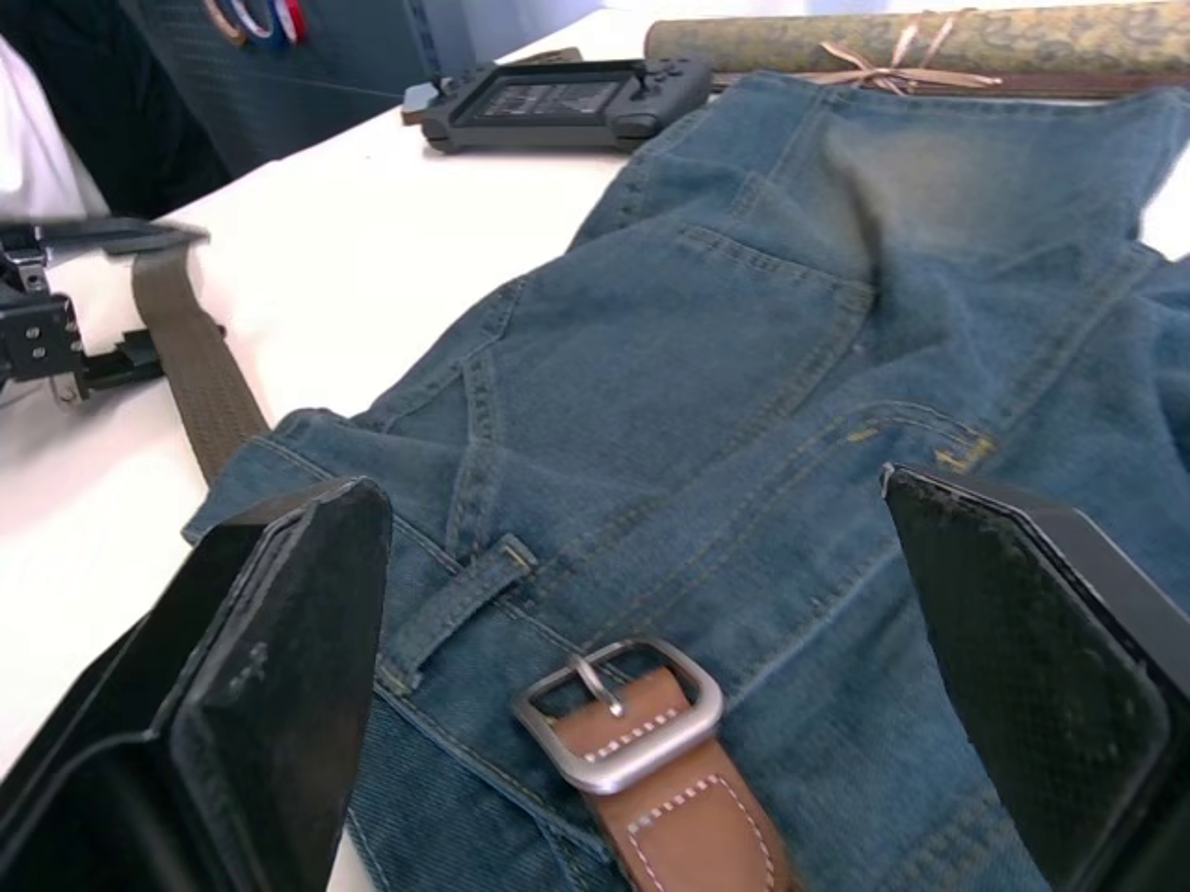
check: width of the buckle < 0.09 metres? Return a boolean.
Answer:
true
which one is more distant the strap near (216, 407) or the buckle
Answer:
strap
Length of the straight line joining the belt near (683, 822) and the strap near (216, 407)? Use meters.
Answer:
0.263
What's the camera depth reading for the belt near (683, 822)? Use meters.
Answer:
0.144
